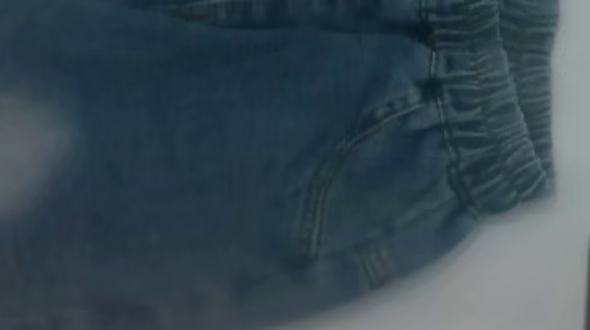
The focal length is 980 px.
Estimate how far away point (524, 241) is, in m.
0.444
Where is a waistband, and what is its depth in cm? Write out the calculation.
Location: (491, 10)
Opposite edges: (433, 42), (551, 46)
Size in pixels = sqrt((551 - 433)^2 + (46 - 42)^2) = 118 px
Physical size ≈ 6.1 cm
Distance = focal length * physical size / size in pixels = 980 * 6.1 / 118 = 50.7 cm
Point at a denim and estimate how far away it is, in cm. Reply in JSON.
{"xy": [235, 57], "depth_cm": 52.3}
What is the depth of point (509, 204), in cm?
45.2
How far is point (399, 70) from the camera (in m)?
0.505
